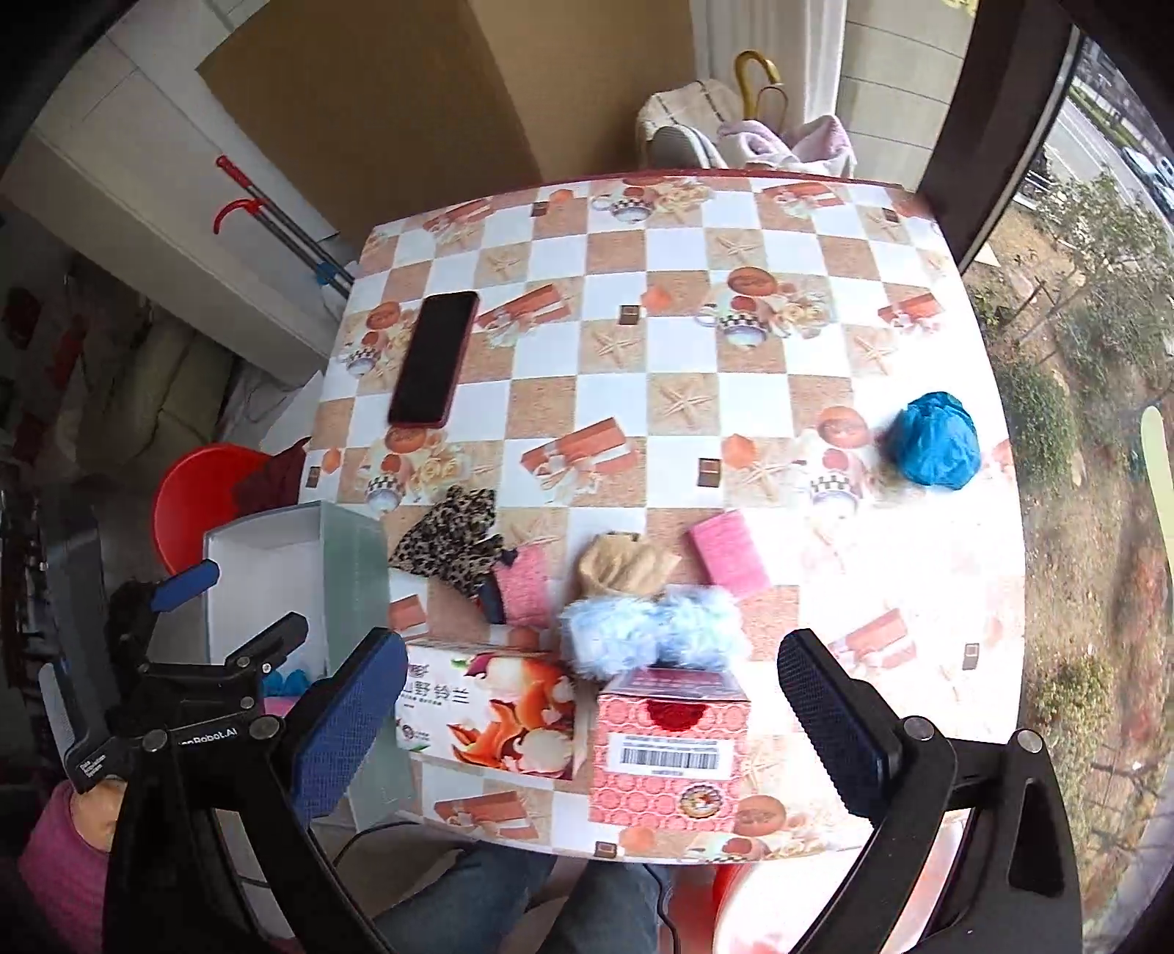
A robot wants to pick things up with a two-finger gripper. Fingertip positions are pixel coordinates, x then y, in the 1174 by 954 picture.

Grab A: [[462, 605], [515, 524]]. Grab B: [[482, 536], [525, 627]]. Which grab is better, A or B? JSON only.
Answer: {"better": "A", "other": "finger_hits_object"}

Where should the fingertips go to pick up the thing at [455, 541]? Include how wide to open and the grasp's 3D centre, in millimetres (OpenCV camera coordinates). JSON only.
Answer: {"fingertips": [[452, 593], [509, 521]], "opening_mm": 81, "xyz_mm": [-94, 48, 372]}

